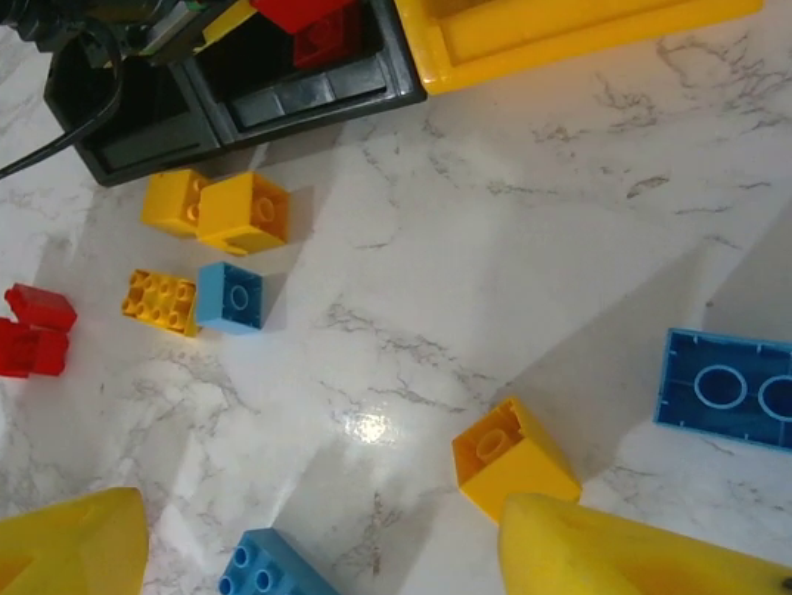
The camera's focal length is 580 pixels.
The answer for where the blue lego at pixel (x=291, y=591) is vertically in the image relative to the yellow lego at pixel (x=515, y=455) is down.
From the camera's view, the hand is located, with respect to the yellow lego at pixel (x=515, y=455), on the left.
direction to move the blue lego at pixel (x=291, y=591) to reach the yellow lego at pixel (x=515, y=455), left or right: right
